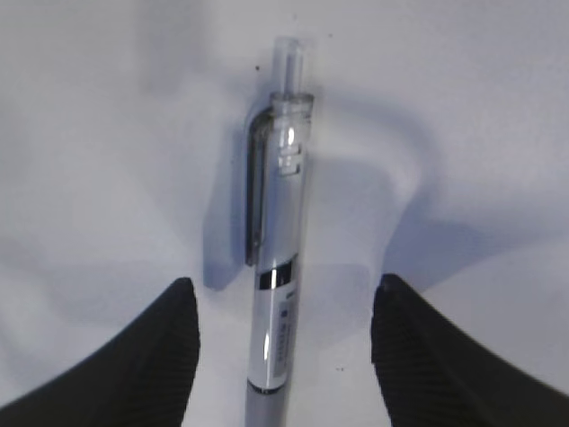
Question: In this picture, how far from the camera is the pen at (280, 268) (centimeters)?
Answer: Around 11.6 centimeters

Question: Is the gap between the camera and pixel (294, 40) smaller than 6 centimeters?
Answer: No

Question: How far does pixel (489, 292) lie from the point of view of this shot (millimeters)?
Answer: Around 121 millimeters

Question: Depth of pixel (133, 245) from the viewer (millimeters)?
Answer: Around 130 millimeters

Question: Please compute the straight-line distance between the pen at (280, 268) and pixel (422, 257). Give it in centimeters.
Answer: Around 3.9 centimeters

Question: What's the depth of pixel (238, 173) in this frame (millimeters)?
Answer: Around 118 millimeters

